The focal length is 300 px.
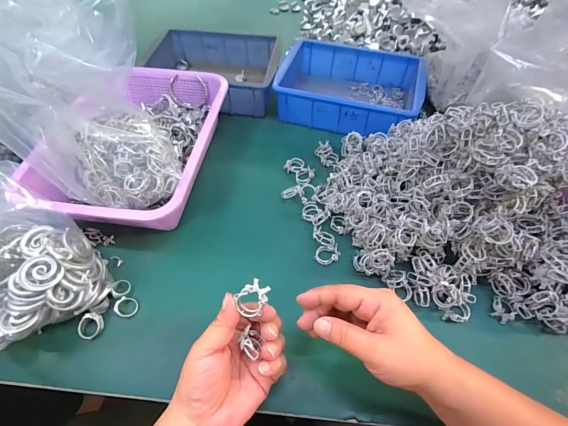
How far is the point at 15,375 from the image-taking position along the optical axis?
31.4 cm

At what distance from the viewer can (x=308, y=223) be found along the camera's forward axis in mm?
433

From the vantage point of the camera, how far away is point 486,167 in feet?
1.048

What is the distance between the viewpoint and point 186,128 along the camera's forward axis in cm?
49.2

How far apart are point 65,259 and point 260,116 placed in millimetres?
387

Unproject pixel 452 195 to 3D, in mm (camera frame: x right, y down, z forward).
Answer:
(184, -19, 330)

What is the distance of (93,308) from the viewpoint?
347 mm

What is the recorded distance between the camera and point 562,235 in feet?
1.164

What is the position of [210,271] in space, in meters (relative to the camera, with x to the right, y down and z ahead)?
(-0.098, 0.078, 0.393)

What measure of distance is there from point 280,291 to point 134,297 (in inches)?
7.05

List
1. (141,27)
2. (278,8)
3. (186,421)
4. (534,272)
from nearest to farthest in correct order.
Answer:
(186,421)
(534,272)
(141,27)
(278,8)

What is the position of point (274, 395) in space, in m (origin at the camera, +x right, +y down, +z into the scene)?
(-0.010, 0.193, 0.309)

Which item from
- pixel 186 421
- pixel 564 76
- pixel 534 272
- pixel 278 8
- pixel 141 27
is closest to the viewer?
pixel 186 421

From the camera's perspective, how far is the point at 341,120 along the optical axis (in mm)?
518

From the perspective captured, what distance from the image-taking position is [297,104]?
20.51 inches

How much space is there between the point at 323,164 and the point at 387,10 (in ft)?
1.391

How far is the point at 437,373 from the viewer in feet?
0.739

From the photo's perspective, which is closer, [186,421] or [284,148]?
[186,421]

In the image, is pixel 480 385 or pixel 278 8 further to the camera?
pixel 278 8

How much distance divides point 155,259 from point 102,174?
12.5 centimetres

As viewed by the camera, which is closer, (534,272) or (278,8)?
(534,272)

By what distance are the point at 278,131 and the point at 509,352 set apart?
1.479ft

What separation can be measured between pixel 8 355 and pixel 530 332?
584 millimetres
